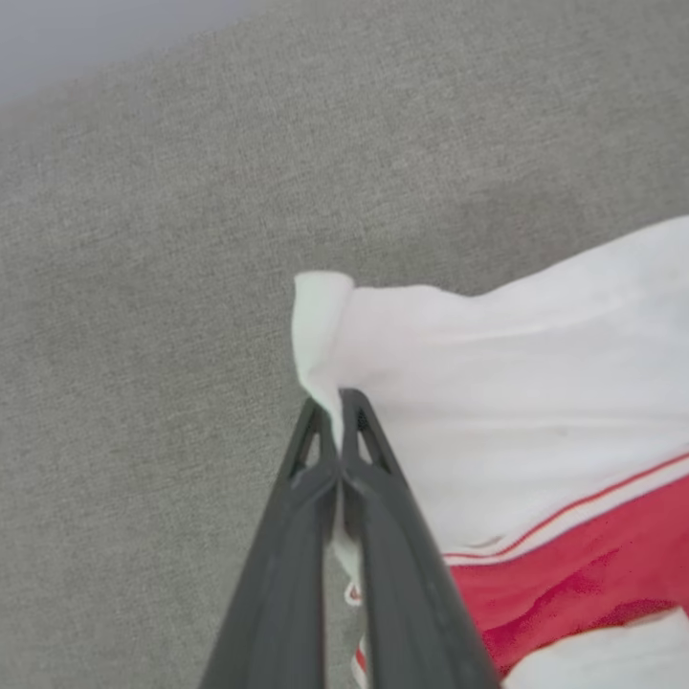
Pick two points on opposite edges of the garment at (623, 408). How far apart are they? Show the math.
Real size ≈ 14.4 cm
Edge pixels: (623, 238), (624, 623)
Size in the image = √((624 - 623)² + (623 - 238)²) = 385 px
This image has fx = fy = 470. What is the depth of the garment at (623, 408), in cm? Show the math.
Depth = focal length · real size / size in the image = 470 · 14.4 / 385 = 17.6 cm
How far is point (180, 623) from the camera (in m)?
0.197
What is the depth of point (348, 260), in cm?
19.2
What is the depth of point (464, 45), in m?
0.194
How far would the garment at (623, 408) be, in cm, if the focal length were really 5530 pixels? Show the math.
Depth = focal length · real size / size in the image = 5530 · 14.4 / 385 = 206.8 cm
